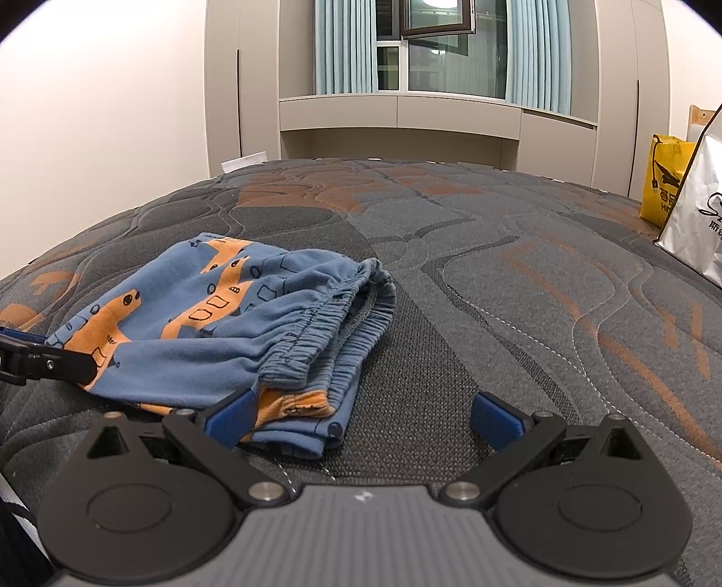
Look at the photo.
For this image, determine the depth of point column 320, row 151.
about 2.065 metres
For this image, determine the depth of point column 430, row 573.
about 0.037 metres
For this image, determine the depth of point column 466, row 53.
about 1.837 metres
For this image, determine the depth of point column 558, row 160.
about 1.507 metres
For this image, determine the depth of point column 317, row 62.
about 1.833 metres
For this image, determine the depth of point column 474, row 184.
about 0.831 metres
